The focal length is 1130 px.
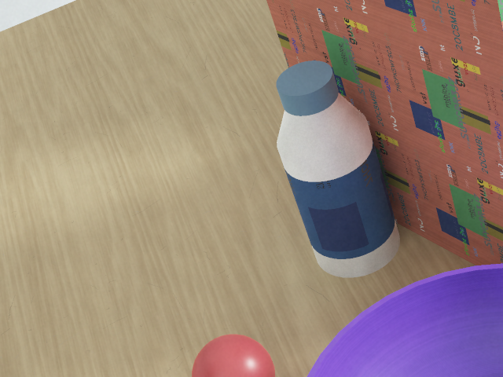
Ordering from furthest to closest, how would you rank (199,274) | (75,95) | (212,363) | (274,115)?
1. (75,95)
2. (274,115)
3. (199,274)
4. (212,363)

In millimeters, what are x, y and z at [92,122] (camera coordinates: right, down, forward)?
(-118, -49, 840)

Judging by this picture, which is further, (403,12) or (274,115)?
(274,115)

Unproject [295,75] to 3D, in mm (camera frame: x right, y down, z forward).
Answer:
(23, -58, 586)

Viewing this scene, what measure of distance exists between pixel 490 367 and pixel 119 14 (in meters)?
0.52

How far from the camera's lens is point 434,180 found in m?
0.60

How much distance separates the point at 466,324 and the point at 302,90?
0.14 metres

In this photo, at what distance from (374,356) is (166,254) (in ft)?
0.63

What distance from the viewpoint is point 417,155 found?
595mm

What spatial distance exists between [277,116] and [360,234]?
0.593ft

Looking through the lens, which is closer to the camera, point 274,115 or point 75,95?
point 274,115

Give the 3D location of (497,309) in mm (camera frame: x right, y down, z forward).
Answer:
(119, 58, 549)

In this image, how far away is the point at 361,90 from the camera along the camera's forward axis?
0.60 m

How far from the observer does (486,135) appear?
0.53 meters

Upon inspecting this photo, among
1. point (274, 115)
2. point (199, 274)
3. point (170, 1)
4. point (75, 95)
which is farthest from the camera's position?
point (170, 1)

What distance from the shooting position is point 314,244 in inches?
25.06

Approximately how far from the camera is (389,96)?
58.0 centimetres

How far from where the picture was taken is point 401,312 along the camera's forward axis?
1.806ft

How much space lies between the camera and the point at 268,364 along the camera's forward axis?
0.57 meters

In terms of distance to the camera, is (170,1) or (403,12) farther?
(170,1)

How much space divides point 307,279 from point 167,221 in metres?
0.12

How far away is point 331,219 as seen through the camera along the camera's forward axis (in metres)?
0.61
